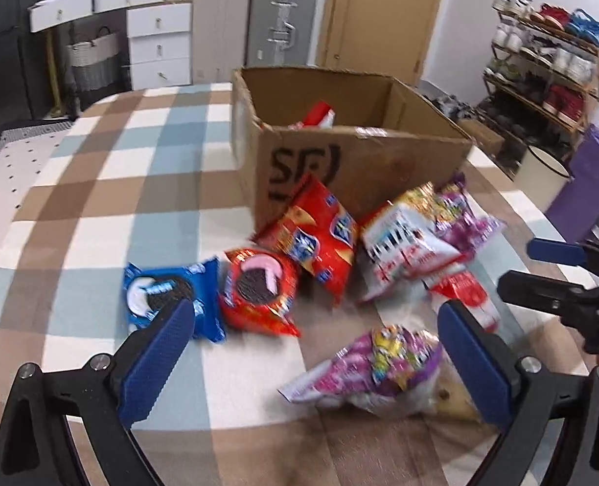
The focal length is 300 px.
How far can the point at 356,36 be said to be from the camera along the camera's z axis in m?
1.805

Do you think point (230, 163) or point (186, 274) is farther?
point (230, 163)

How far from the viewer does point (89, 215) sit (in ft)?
0.835

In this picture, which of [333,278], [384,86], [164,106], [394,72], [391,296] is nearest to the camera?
[333,278]

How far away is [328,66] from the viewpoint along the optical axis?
1.963 meters

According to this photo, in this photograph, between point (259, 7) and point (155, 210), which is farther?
point (259, 7)

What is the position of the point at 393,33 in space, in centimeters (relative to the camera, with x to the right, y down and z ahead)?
(71.3, -159.1, 181.2)

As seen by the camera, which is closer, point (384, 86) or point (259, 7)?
point (384, 86)

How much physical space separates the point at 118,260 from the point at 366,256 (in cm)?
20.7

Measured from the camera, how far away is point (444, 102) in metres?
1.630

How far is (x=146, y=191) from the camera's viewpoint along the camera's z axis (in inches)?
11.34

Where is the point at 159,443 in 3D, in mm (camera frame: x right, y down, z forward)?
(-87, 126, 140)

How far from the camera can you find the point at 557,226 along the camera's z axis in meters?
1.042

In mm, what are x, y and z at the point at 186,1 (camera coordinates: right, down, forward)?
(-592, -1177, 1060)

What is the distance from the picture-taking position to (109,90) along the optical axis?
1321mm

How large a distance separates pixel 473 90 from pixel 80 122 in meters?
2.254

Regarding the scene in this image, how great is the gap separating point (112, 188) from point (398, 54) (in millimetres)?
2421

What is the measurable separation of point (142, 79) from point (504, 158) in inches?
81.03

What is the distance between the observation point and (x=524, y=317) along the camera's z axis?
0.223 m

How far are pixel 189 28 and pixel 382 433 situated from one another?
5.556 ft

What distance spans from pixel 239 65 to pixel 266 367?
1631 millimetres

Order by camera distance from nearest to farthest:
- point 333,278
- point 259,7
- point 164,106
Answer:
point 333,278 < point 164,106 < point 259,7

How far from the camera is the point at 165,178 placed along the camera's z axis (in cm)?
30.6
